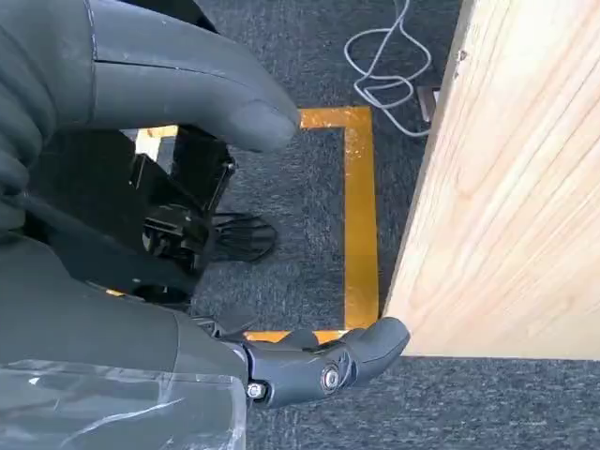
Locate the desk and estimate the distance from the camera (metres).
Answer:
[579,188], 0.277 metres

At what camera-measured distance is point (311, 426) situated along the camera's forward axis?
730 mm

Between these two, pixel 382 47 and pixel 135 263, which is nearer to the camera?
pixel 135 263

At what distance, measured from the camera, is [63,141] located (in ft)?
0.915

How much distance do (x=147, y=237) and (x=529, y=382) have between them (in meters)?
0.717

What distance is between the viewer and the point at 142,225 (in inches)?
13.16

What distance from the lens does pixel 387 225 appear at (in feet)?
3.096

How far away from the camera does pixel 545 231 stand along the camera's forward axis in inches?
13.02

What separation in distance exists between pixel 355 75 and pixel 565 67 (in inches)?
41.98

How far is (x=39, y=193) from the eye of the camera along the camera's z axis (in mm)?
255

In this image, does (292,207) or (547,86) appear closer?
(547,86)

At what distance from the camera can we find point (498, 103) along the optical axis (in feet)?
0.698

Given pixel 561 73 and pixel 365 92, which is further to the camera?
pixel 365 92

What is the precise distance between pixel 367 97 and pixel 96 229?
985mm

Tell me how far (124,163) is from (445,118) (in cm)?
24.7

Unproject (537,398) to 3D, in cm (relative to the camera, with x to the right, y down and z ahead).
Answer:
(42.2, 31.0, 71.0)

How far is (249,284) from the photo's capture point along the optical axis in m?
0.887

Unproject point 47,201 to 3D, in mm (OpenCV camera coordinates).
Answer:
(-163, -15, 260)
